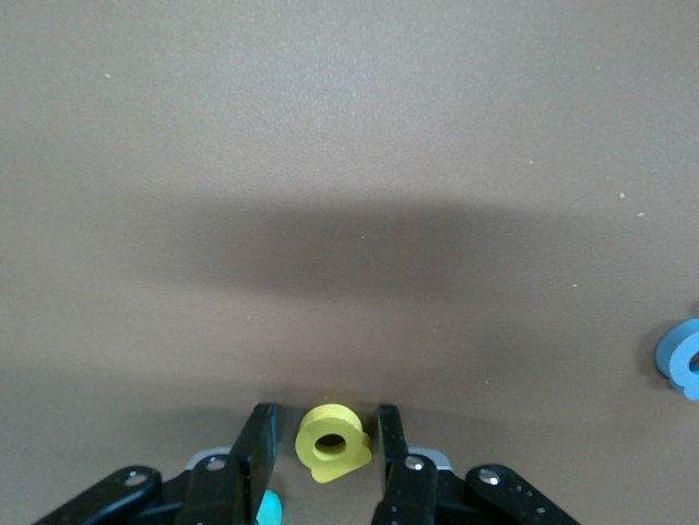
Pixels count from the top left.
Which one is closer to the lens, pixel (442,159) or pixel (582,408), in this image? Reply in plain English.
Pixel (442,159) is closer to the camera.
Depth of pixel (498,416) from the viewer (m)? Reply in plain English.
Approximately 0.156 metres.
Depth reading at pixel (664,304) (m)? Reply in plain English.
The camera is 0.145 metres from pixel (664,304).
